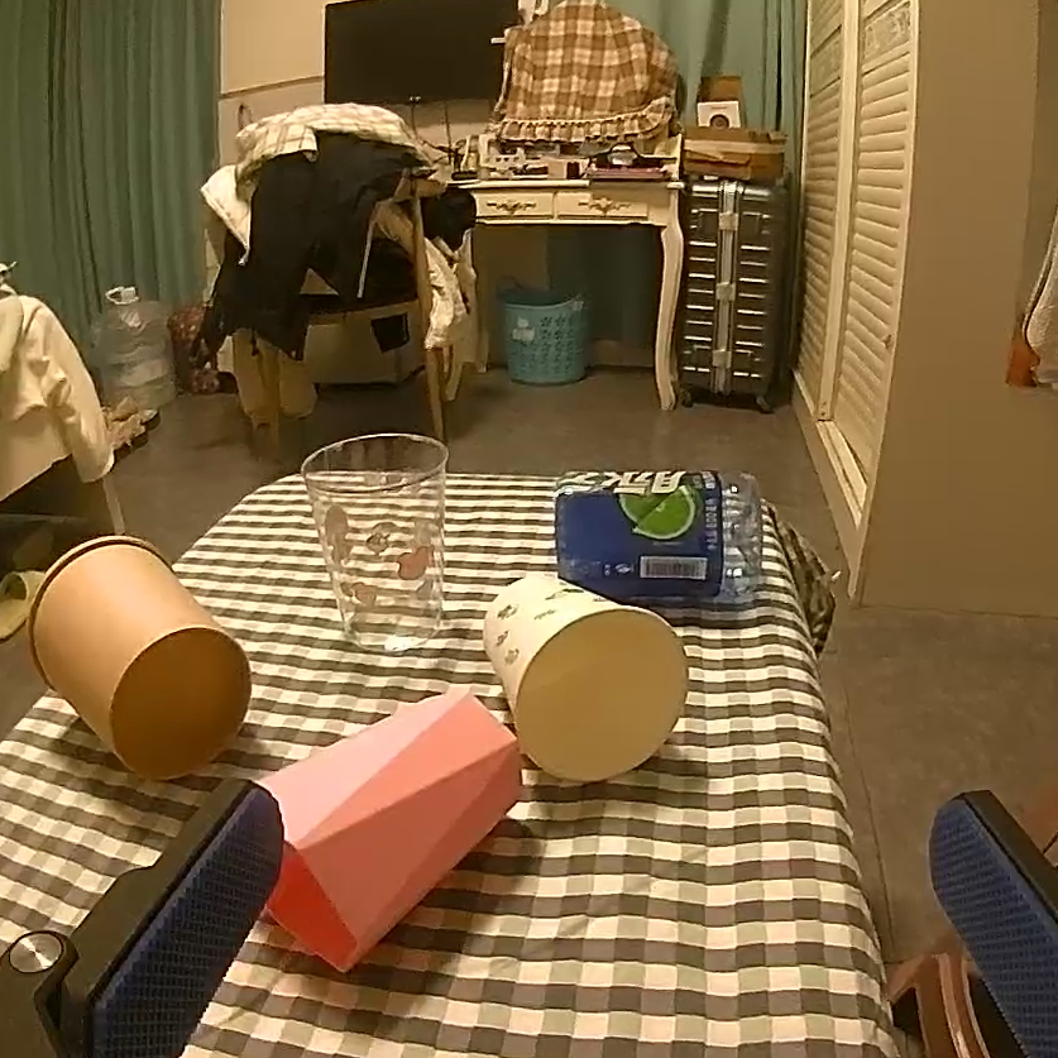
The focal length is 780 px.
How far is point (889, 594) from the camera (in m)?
1.36
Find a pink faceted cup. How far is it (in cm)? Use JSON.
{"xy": [389, 828], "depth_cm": 22.6}
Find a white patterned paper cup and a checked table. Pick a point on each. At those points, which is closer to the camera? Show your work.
White patterned paper cup: at (590, 671), depth ≈ 28.0 cm
Checked table: at (559, 1042), depth ≈ 19.7 cm
Comparison: 19.7 < 28.0
Answer: checked table
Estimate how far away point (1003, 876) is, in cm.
8.3
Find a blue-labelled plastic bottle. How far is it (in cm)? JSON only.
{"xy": [654, 534], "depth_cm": 39.3}
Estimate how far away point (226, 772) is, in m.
0.29
